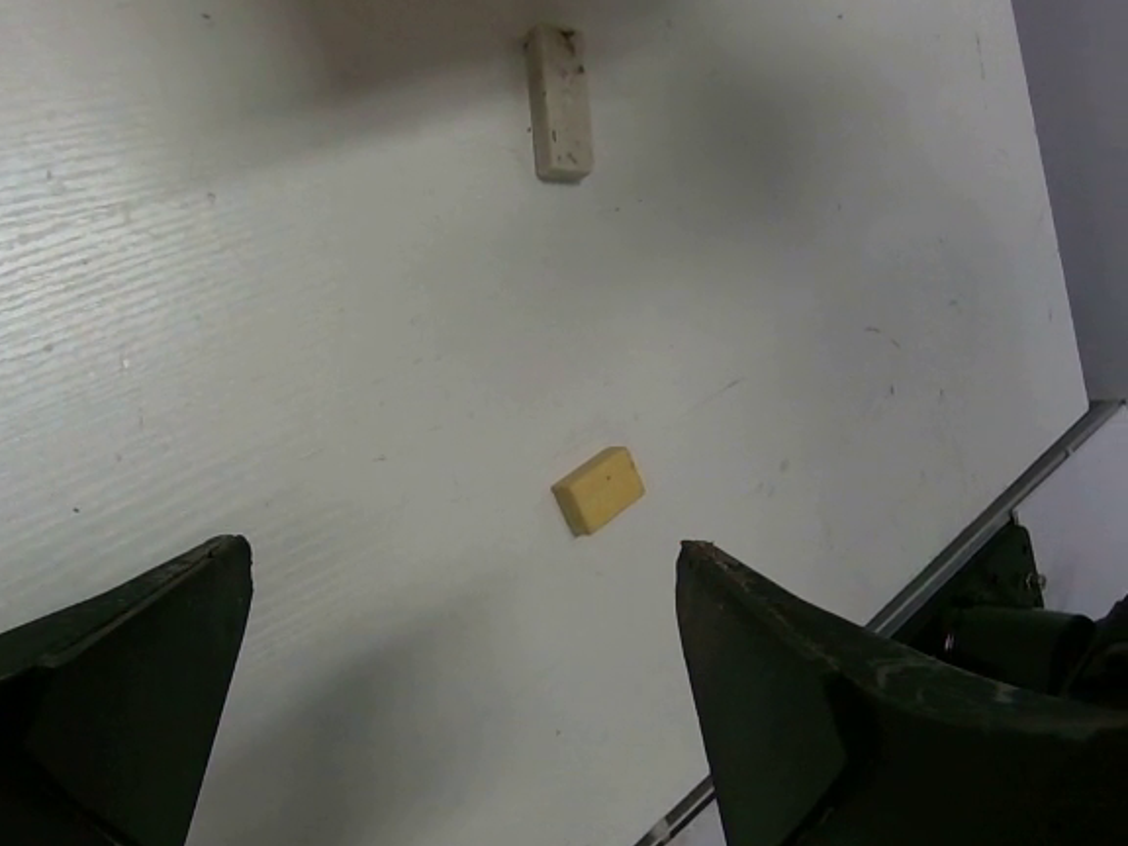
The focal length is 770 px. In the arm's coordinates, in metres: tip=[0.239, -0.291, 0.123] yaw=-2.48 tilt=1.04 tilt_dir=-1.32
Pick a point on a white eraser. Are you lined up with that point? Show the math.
White eraser: at (555, 49)
Going straight down, the gripper lands at: (274, 532)
Error right in the image: about 0.097 m
Error up in the image: about 0.177 m
Image right, in the arm's axes = (cos(yaw), sin(yaw)) = (cos(-2.48), sin(-2.48)) = (-0.789, -0.614)
Image up, in the arm's axes = (-sin(yaw), cos(yaw)) = (0.614, -0.789)
Move = error right * image right + error up * image up = 0.097 * (-0.789, -0.614) + 0.177 * (0.614, -0.789) = (0.032, -0.199) m
Target = tip + move = (0.239, -0.291) + (0.032, -0.199) = (0.271, -0.490) m
Length of the move = sqrt(0.032^2 + (-0.199)^2) = 0.202 m
Lined up (within 0.02 m)? 0.202 >= 0.02, so no
